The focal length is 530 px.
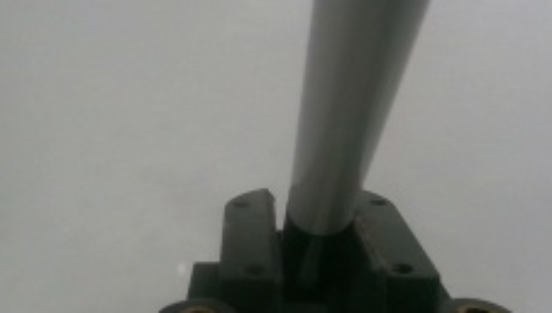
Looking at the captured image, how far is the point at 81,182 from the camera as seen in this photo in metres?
0.156

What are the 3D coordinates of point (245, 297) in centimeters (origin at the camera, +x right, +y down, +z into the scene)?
(-0.4, 2.0, 7.5)

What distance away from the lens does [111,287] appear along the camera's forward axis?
13.4cm

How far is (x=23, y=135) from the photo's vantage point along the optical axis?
170 mm

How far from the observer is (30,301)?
135mm

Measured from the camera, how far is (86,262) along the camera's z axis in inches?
5.48

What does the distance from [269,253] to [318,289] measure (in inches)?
0.72

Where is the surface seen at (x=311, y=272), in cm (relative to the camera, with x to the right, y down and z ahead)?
(0.6, 2.1, 9.4)

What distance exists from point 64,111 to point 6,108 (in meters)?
0.023

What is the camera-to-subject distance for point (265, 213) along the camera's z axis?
9.6cm

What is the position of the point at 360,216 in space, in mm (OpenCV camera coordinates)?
(15, 11, 92)

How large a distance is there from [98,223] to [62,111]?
4.7 centimetres

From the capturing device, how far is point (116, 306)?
13.0 cm

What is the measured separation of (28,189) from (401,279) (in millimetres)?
125

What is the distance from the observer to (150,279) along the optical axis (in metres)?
0.134

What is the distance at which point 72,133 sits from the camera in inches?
6.57
